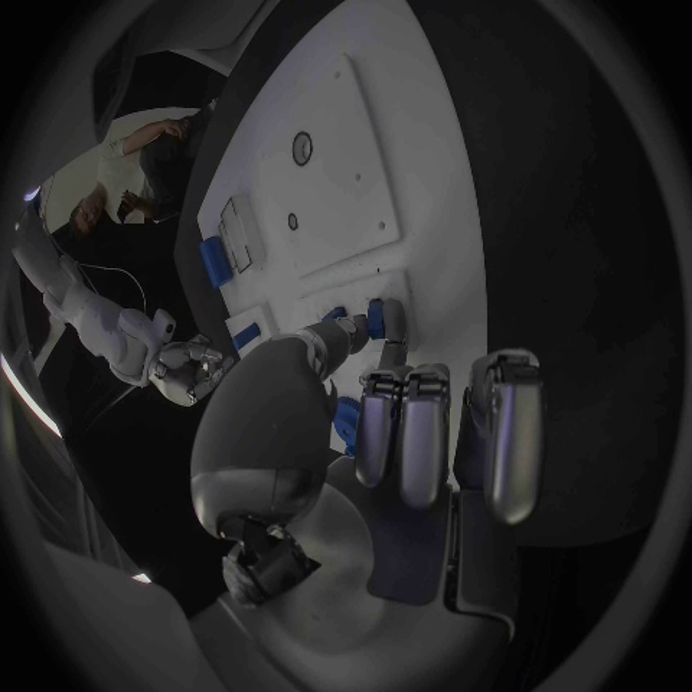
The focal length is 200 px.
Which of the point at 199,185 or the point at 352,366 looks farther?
the point at 199,185

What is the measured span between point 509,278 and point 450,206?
0.051 m

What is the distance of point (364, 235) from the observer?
12.6 centimetres

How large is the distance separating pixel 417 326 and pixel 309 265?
99 millimetres

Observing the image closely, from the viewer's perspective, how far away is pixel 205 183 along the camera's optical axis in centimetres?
22.5

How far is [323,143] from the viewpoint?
10.9 centimetres

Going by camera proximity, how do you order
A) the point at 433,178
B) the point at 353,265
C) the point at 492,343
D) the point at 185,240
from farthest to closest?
the point at 185,240 → the point at 353,265 → the point at 492,343 → the point at 433,178

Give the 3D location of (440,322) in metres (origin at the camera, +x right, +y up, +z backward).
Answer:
(0.064, 0.014, -0.131)

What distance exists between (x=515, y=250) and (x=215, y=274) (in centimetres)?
32.8

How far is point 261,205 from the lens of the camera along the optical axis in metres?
0.174

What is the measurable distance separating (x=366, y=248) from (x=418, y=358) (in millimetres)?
79

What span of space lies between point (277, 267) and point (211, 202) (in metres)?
0.170

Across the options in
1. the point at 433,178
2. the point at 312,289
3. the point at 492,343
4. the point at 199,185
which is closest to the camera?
the point at 433,178

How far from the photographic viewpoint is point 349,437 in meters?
0.224

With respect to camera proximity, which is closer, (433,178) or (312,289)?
(433,178)

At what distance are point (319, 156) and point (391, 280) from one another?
3.56 inches

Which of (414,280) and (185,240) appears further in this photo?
(185,240)

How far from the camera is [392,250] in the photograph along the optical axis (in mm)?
128

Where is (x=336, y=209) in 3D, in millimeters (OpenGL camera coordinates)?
(-10, 79, -127)

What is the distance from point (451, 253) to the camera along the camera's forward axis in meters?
0.108

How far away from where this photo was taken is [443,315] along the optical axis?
128 millimetres

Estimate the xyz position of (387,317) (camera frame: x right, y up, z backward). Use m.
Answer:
(0.025, 0.016, -0.129)

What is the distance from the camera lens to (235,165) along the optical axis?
0.170m
